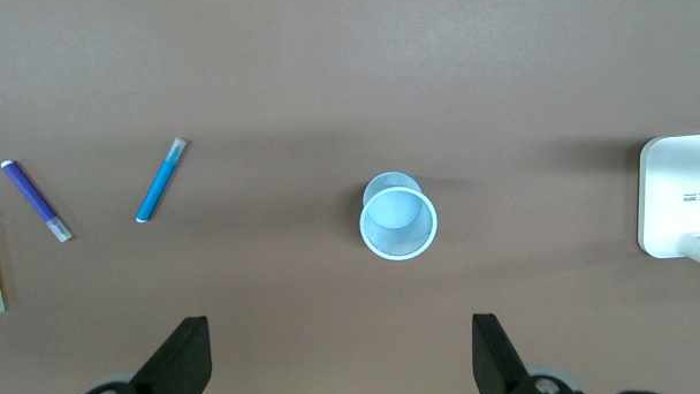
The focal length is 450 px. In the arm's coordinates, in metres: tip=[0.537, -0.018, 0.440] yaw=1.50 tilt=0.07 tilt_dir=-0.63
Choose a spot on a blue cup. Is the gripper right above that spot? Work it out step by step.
Blue cup: at (397, 216)
Where the gripper would land: (372, 146)
Error right in the image: about 0.033 m
Error up in the image: about -0.095 m
Image right, in the arm's axes = (cos(yaw), sin(yaw)) = (cos(1.50), sin(1.50)) = (0.071, 0.997)
Image up, in the arm's axes = (-sin(yaw), cos(yaw)) = (-0.997, 0.071)
Move = error right * image right + error up * image up = 0.033 * (0.071, 0.997) + (-0.095) * (-0.997, 0.071) = (0.097, 0.026) m
New position = tip + move = (0.537, -0.018) + (0.097, 0.026) = (0.634, 0.008) m
Length of the move = sqrt(0.097^2 + 0.026^2) = 0.100 m
Lined up (within 0.02 m)? 0.100 >= 0.02, so no
